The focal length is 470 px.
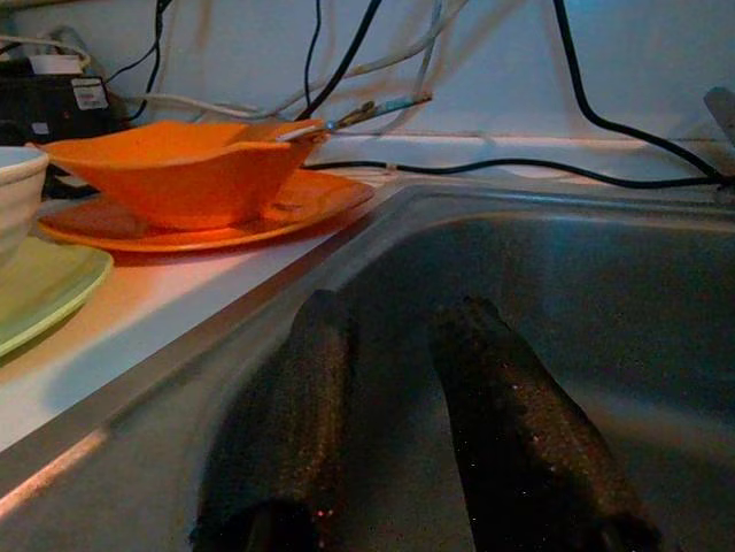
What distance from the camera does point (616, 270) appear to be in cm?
34.0

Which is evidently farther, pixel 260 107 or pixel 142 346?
pixel 260 107

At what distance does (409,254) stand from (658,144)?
22.1cm

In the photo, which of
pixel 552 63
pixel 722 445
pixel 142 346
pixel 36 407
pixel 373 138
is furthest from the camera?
pixel 373 138

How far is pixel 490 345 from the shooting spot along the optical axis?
7.6 cm

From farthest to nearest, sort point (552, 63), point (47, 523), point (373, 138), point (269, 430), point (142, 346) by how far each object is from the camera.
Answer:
point (373, 138) → point (552, 63) → point (142, 346) → point (47, 523) → point (269, 430)

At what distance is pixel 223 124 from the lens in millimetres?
414

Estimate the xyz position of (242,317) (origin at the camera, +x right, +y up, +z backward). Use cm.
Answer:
(-5.6, -2.2, -20.9)

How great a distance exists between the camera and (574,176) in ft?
1.335

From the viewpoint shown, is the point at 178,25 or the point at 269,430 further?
the point at 178,25

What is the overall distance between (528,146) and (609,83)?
81mm

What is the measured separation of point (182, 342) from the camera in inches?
7.42

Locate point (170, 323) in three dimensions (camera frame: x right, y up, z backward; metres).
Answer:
(-0.089, -0.025, -0.209)

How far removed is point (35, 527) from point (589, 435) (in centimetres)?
12.7

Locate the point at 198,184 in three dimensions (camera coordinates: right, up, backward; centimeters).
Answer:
(-10.0, 5.0, -27.4)

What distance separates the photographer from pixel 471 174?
1.464 feet

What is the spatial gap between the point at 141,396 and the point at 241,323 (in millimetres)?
56

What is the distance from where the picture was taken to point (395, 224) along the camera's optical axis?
0.332 metres

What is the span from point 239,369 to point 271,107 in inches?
16.13

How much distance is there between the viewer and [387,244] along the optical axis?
0.998 feet

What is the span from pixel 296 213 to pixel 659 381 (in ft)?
1.005

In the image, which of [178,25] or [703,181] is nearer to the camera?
[703,181]

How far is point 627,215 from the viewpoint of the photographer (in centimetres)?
33.4
